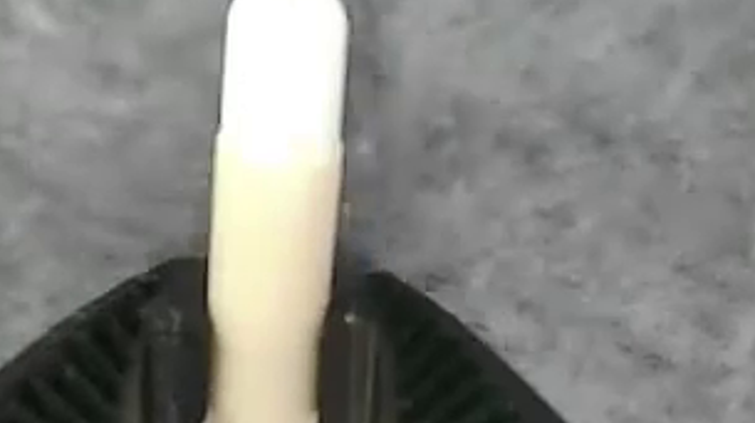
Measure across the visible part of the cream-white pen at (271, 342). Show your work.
Real span ≈ 1.1 cm
Endpoints: (215, 337), (321, 348)
Span in the image = √((321 − 215)² + (348 − 337)²) = 107 px
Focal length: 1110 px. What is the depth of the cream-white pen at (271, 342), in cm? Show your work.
Distance = focal length × real span / span in the image = 1110 × 1.1 / 107 = 11.4 cm
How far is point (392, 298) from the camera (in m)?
0.121
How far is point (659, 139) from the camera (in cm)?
11.9
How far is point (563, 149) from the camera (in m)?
0.119
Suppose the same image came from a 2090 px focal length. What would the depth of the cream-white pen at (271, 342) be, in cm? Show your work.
Distance = focal length × real span / span in the image = 2090 × 1.1 / 107 = 21.5 cm
